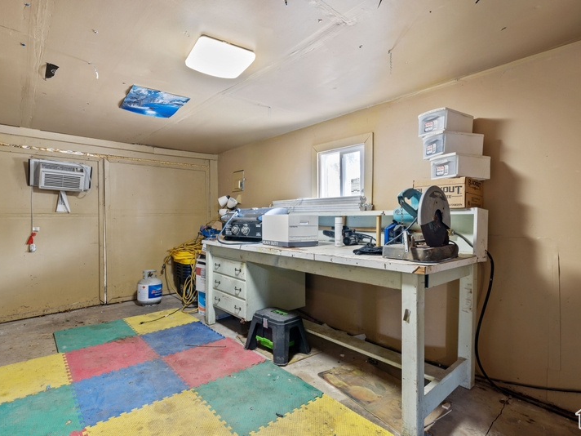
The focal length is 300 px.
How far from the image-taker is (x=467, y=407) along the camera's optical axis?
1.88 metres

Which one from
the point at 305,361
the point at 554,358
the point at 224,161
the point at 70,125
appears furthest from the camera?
the point at 224,161

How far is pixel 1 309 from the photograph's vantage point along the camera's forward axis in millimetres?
3283

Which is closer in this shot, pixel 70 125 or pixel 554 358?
pixel 554 358

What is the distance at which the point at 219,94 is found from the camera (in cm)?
248

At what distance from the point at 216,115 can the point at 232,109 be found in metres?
0.26

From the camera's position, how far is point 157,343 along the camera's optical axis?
2.77m

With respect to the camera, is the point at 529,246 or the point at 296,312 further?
the point at 296,312

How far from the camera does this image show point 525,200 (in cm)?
197

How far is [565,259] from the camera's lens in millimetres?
1848

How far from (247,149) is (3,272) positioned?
3.25 metres

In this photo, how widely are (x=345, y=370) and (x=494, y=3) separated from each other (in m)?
2.42

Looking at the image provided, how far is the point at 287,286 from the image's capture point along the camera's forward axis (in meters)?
2.97

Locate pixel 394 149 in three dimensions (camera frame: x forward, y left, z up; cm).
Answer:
(260, -89, 59)

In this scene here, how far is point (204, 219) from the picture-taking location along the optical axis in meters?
4.89

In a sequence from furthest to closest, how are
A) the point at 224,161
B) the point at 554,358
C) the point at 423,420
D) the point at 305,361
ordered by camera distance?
the point at 224,161, the point at 305,361, the point at 554,358, the point at 423,420

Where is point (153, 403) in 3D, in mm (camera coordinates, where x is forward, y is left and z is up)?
(1865, 870, -1178)

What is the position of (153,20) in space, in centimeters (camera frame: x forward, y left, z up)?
(151, 71, 102)

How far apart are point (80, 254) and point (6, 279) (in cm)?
75

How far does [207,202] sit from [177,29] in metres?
3.49

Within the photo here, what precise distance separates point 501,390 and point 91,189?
4.71m

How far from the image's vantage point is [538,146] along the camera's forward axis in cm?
192

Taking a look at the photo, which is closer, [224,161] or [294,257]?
[294,257]
